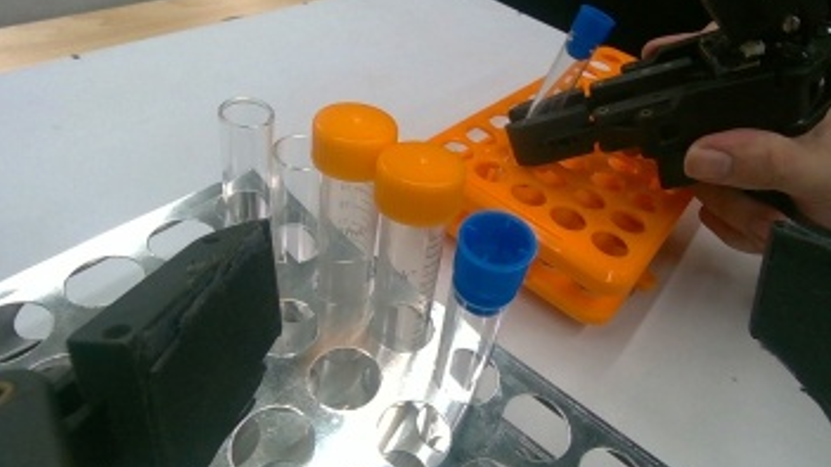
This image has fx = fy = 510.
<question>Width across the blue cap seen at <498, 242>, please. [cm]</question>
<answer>1.4cm or so.</answer>
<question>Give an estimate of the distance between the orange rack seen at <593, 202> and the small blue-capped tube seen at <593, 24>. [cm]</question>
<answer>That's roughly 8.5cm.</answer>
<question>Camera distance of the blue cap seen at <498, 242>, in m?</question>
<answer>Estimated at 0.109m.</answer>
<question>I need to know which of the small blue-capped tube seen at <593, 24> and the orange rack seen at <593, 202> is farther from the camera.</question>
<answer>The orange rack is the farther one.</answer>
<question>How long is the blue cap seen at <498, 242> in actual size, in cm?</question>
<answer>Around 2.1cm, longest side.</answer>
